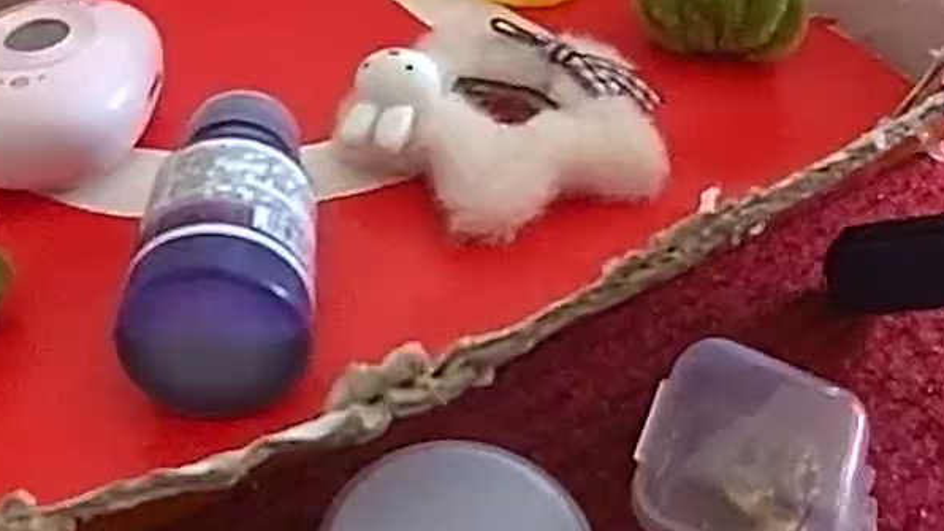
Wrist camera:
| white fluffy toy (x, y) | (520, 126) |
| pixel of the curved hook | No curved hook in view. |
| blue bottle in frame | Yes. |
